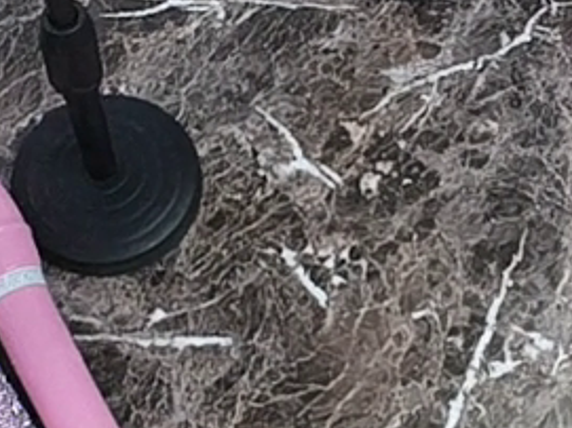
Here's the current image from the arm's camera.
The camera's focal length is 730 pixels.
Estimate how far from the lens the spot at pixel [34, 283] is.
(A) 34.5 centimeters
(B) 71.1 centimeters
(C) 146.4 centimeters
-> A
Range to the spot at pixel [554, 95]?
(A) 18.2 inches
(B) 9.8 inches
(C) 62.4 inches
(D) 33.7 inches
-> A
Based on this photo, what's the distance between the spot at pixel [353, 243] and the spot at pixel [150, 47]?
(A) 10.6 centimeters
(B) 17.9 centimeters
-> B
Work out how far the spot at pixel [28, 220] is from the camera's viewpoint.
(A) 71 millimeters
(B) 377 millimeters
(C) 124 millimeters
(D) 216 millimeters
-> B
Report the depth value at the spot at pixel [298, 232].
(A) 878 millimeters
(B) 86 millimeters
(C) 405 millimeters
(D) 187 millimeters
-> C
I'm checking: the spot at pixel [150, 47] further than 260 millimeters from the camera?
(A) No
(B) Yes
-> B
